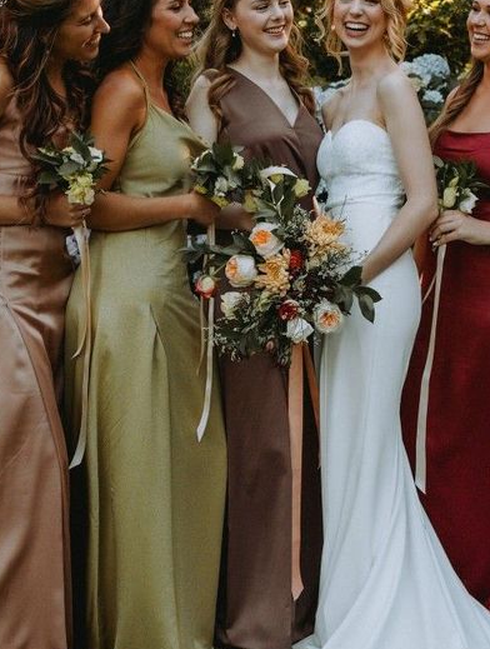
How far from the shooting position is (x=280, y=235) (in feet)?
12.3

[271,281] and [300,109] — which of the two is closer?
[271,281]

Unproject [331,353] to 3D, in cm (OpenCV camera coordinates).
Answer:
(33, 11, 418)

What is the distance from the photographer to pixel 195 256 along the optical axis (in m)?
3.96

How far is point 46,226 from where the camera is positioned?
12.8ft

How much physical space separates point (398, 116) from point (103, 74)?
1116 millimetres

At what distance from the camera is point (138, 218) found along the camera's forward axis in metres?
4.03

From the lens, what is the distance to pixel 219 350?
427 cm

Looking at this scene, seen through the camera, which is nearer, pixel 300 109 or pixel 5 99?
pixel 5 99

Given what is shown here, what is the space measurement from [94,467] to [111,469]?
0.06 meters

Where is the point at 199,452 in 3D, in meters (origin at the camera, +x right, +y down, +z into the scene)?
(-0.17, 0.48, 4.24)

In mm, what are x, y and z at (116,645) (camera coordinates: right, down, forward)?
(-449, 1130, 4045)

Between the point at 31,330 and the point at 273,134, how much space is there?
1.21 meters

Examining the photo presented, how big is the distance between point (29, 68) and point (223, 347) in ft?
3.87

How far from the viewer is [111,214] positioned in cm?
400

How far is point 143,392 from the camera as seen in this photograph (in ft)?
13.3

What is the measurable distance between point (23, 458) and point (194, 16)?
1.75 metres

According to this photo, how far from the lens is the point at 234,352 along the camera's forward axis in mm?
3900

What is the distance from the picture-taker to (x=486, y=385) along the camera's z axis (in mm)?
4379

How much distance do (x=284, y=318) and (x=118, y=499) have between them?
916 mm
